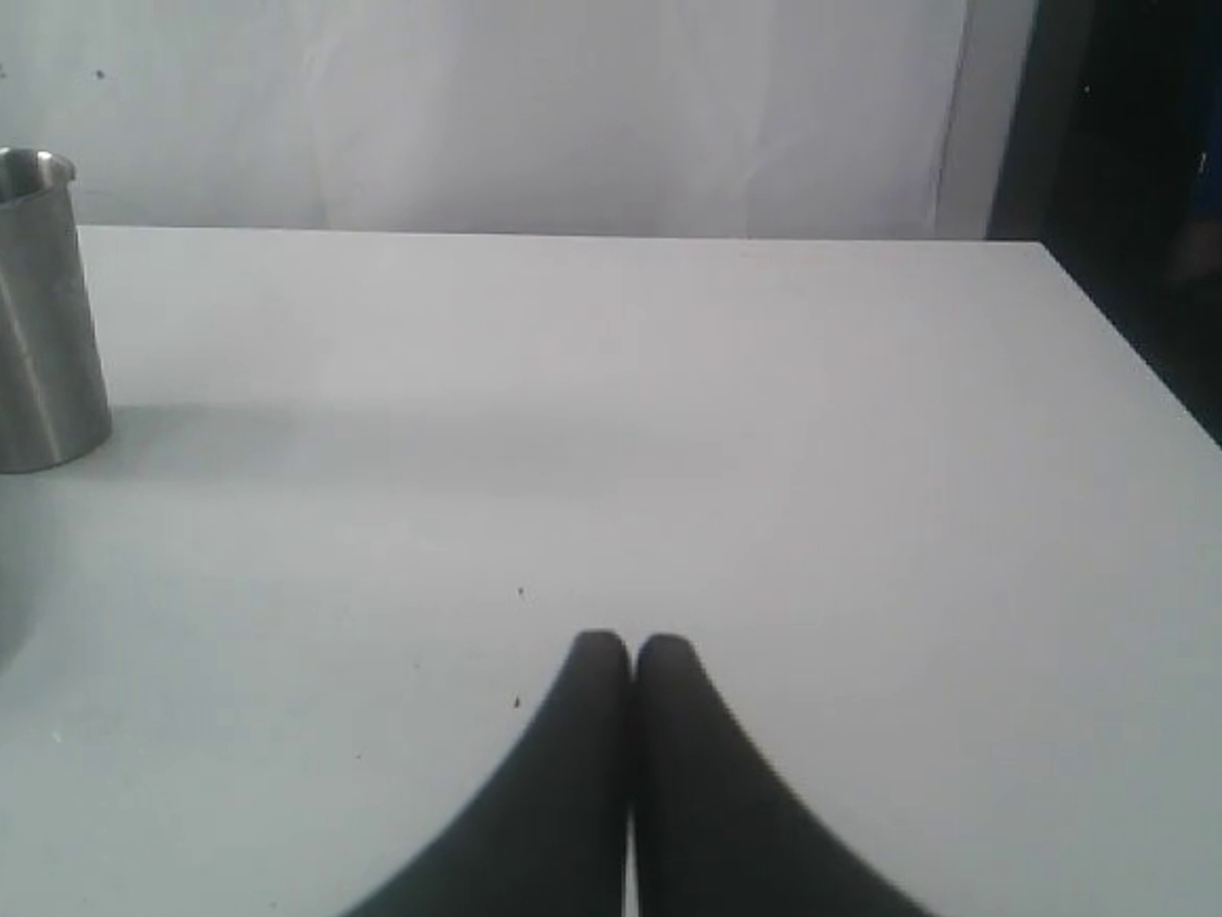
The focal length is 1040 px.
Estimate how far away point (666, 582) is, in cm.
40.7
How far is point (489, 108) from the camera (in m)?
0.687
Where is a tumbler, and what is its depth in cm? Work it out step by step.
Location: (15, 306)
Endpoints: (29, 150), (29, 471)
Size in pixels = 471 - 150 = 321 px
Real size: about 14.0 cm
Depth = focal length * real size / size in pixels = 1040 * 14.0 / 321 = 45.4 cm
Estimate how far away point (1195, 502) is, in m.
0.461
